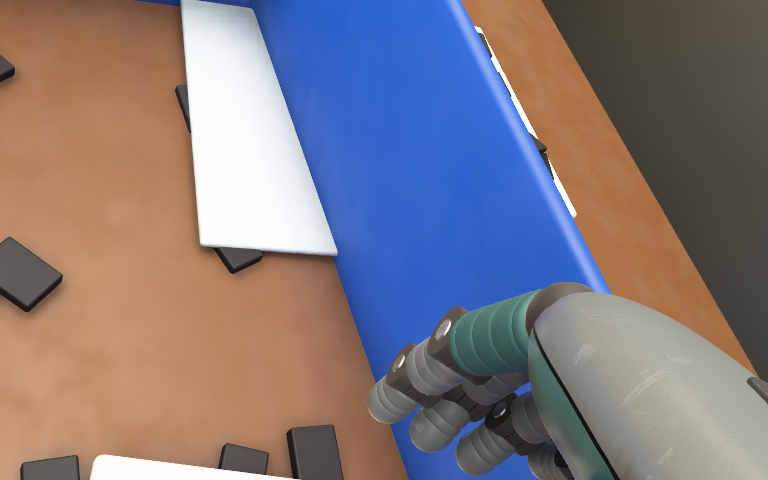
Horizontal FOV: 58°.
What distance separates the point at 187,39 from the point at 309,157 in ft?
0.393

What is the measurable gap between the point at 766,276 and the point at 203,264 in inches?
35.88

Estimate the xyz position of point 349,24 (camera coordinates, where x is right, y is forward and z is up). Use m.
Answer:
(-0.021, 0.415, 0.130)

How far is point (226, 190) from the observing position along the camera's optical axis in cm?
42.5

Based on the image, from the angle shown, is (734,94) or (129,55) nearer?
(129,55)

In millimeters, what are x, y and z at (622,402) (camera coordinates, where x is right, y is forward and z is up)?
(35, 100, -24)

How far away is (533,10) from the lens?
2.495 ft

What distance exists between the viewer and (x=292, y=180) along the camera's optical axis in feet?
1.492

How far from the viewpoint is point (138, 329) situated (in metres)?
0.362

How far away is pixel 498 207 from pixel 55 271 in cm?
22.4

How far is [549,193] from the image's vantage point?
0.297 m

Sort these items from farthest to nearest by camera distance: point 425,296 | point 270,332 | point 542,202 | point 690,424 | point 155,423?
point 270,332, point 425,296, point 155,423, point 542,202, point 690,424

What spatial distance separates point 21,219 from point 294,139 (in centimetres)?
18.1

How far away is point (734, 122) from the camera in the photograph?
104.2 cm

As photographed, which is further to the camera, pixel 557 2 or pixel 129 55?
pixel 557 2

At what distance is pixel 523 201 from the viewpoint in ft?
1.005

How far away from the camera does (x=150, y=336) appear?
14.28 inches

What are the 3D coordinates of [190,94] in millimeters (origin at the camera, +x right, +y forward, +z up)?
(-127, 452, 96)

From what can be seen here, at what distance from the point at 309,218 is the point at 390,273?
8.0cm

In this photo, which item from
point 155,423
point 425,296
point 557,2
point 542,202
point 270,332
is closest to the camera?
point 542,202

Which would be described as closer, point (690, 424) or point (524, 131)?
point (690, 424)

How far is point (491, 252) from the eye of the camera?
1.066 ft

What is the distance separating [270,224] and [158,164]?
7.7 cm
